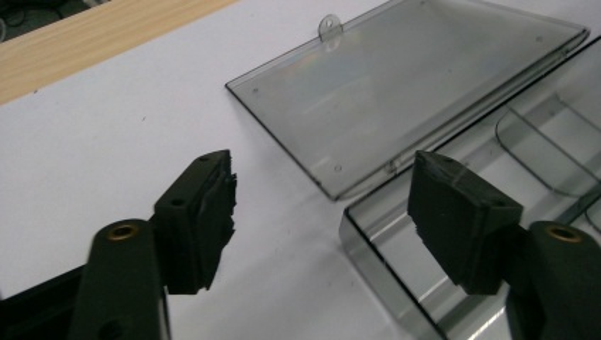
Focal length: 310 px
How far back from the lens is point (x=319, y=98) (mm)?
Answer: 206mm
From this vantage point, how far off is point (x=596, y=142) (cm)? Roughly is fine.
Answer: 19cm
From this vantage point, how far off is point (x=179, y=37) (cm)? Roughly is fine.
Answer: 23cm
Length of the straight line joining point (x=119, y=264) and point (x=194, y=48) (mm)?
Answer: 203mm
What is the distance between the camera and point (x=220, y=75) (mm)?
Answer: 216mm
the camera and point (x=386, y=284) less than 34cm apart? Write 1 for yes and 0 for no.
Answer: 1
